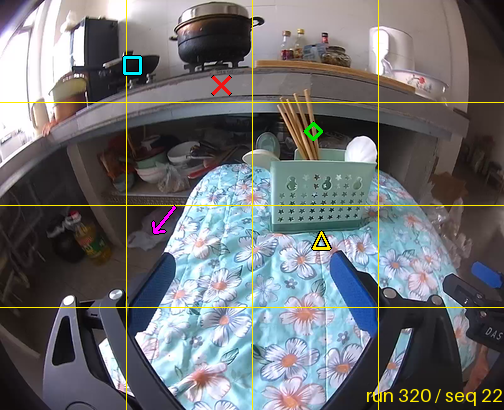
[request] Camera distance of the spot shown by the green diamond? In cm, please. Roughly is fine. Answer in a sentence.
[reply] The camera sees the spot shown by the green diamond at a depth of 30 centimetres.
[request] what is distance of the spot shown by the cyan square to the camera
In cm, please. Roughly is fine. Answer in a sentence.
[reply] Along the camera's viewing axis, the spot shown by the cyan square is 52 centimetres out.
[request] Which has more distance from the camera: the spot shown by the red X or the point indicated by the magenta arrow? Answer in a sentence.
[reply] Of the point indicated by the magenta arrow and the spot shown by the red X, the one farther from the camera is the point indicated by the magenta arrow.
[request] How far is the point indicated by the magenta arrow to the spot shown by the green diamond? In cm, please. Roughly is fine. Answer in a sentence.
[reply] The vector from the point indicated by the magenta arrow to the spot shown by the green diamond has a length of 99 centimetres.
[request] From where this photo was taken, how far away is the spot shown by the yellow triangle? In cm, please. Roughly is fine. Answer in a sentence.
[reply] The z-distance from the camera to the spot shown by the yellow triangle is 32 centimetres.
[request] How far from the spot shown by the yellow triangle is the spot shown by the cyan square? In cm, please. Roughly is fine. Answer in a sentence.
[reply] Taking depth into account, the spot shown by the cyan square and the spot shown by the yellow triangle are 88 centimetres apart.
